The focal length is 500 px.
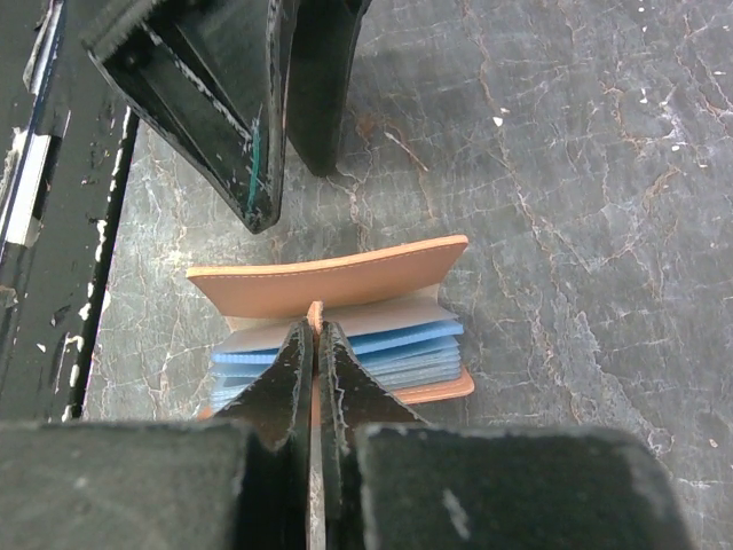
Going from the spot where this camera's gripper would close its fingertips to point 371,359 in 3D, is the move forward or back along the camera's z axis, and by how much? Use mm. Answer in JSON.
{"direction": "forward", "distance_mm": 34}

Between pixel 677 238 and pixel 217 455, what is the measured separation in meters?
0.283

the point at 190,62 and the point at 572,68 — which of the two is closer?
the point at 190,62

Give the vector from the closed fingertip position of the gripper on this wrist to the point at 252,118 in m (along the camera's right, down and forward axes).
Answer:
(-0.024, -0.071, 0.018)

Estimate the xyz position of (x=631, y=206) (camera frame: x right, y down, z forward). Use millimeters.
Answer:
(135, -35, 265)

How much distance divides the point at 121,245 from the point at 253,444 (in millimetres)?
260

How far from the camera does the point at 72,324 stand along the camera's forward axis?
0.251 meters

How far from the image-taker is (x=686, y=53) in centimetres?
29.0

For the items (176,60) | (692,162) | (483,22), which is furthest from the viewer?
(483,22)

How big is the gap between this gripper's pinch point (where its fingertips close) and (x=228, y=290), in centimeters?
5.0

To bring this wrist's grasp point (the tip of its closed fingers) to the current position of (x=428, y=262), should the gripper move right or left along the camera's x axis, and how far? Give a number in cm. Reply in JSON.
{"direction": "right", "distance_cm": 3.8}

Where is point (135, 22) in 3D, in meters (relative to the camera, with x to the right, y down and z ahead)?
(-0.070, -0.077, 0.144)

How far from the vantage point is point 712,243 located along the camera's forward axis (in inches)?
10.22

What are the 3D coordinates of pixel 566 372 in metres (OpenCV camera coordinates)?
(0.094, 0.046, 0.243)

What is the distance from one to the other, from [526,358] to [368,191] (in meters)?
0.116

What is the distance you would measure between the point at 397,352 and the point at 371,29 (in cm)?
21.1

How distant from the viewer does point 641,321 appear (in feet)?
0.817

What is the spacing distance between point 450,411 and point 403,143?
0.144 metres

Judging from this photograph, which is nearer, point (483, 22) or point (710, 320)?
point (710, 320)

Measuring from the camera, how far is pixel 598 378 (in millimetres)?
242

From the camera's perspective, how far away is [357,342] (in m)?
0.181

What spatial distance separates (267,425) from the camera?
0.240 feet

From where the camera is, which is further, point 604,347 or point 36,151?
point 36,151

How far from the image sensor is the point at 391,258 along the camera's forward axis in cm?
17.8

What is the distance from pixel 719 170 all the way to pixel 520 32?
0.130 meters

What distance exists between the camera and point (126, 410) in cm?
23.9

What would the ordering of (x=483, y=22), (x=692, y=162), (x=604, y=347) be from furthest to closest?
(x=483, y=22) → (x=692, y=162) → (x=604, y=347)
